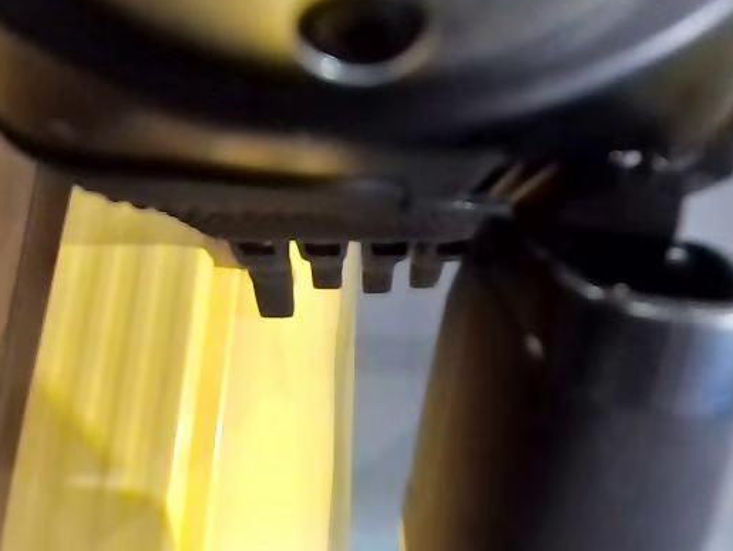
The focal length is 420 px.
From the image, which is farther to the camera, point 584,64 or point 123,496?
point 123,496

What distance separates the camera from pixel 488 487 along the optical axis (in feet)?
0.167

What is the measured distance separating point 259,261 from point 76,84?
0.223 feet

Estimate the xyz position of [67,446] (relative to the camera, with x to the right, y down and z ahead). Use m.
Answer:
(-0.088, 0.050, 0.117)

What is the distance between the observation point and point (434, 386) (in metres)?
0.065

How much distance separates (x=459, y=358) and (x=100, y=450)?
0.373 ft

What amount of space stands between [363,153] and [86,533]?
134 mm

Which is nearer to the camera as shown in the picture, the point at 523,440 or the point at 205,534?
the point at 523,440

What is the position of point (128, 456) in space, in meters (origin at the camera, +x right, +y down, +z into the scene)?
(-0.069, 0.052, 0.117)

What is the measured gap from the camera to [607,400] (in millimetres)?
44

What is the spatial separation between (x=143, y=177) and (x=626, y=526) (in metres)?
0.070

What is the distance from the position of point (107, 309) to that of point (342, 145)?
0.355 ft

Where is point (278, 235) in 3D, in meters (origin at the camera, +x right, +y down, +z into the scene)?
(-0.015, -0.007, 0.074)

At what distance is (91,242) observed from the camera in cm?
13.0

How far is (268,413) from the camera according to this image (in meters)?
0.183

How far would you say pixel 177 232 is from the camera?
129mm

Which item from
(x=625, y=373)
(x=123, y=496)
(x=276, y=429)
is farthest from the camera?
(x=276, y=429)

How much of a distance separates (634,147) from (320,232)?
0.044m

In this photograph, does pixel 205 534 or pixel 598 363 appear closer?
pixel 598 363

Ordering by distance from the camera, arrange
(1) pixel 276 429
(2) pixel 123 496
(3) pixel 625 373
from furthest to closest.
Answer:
(1) pixel 276 429, (2) pixel 123 496, (3) pixel 625 373

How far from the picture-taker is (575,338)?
0.147ft

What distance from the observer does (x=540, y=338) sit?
4.7 centimetres

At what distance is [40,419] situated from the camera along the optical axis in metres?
0.121
